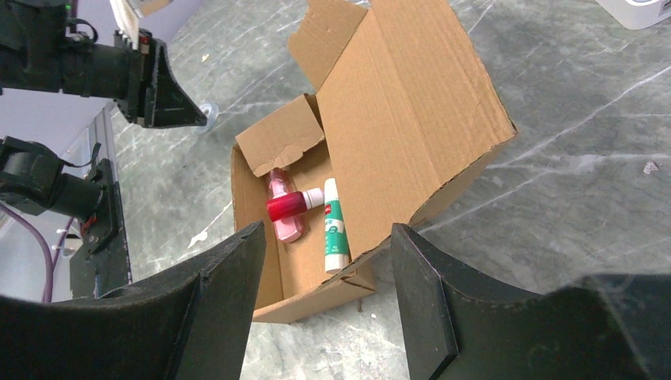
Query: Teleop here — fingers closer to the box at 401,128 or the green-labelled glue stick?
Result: The box.
